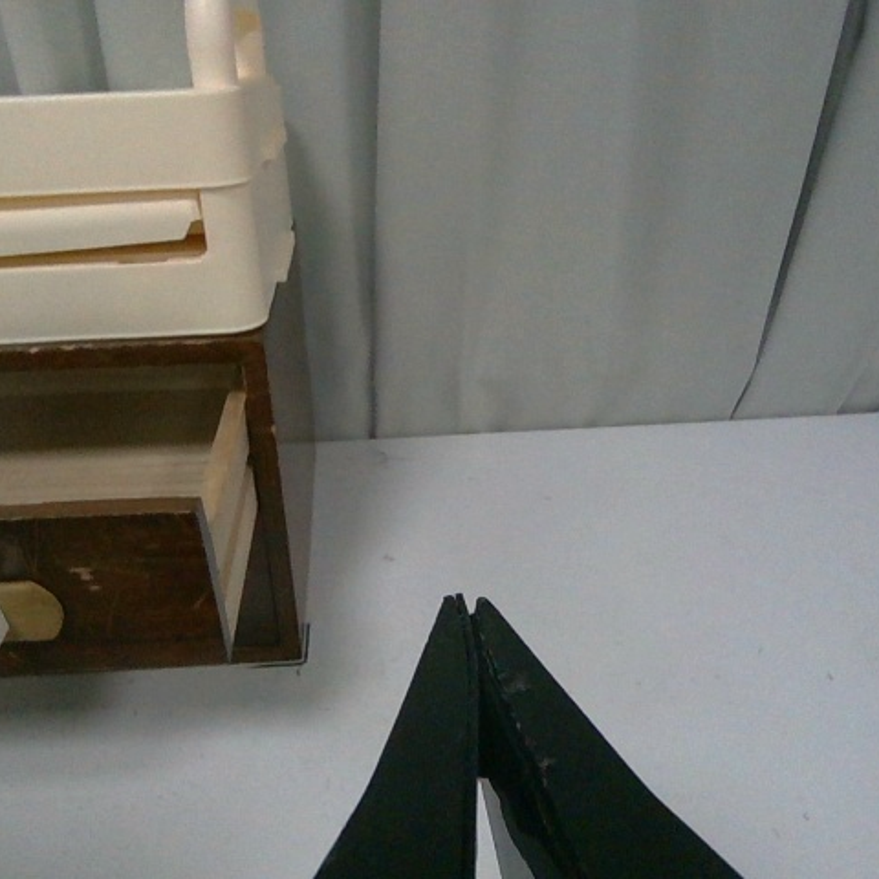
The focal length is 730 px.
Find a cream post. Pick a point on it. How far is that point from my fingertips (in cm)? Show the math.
Where the fingertips would meet: pixel (435, 612), depth ~ 10.0 cm
Cream post: pixel (215, 44), depth ~ 30.8 cm
Forward = object depth - fingertip depth = 30.8 - 10.0 = 20.8 cm
Right of the fingertips ~ -7.7 cm
Down from the fingertips ~ -19.4 cm
Total distance = sqrt(forward**2 + right**2 + down**2) = sqrt(20.8**2 + (-7.7)**2 + (-19.4)**2) = 29.5 cm
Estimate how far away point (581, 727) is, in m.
0.073
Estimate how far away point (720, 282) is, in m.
0.617
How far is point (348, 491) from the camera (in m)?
0.631
